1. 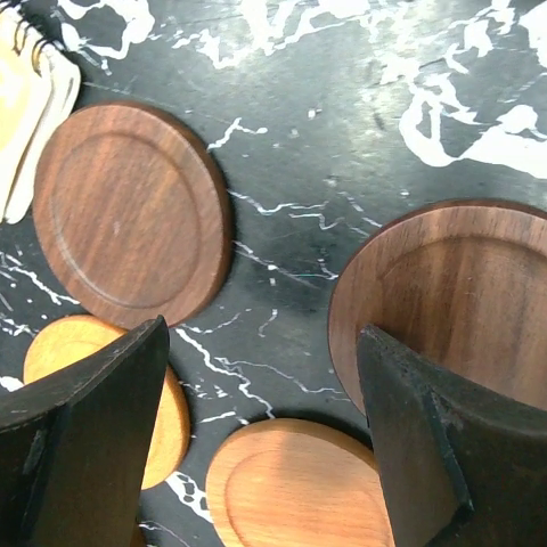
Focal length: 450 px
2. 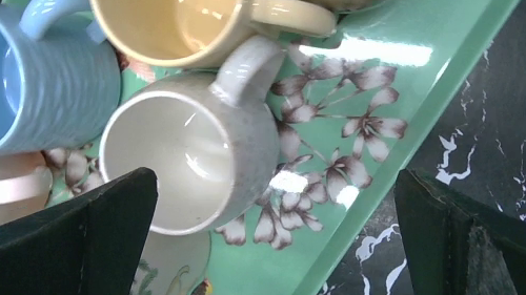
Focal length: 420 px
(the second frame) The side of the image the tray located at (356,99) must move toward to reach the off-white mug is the left.
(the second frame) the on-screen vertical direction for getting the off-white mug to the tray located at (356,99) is up
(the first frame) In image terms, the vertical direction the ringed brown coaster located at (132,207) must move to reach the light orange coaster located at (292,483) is down.
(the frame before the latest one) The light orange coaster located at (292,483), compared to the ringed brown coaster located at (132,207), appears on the right side in the image.
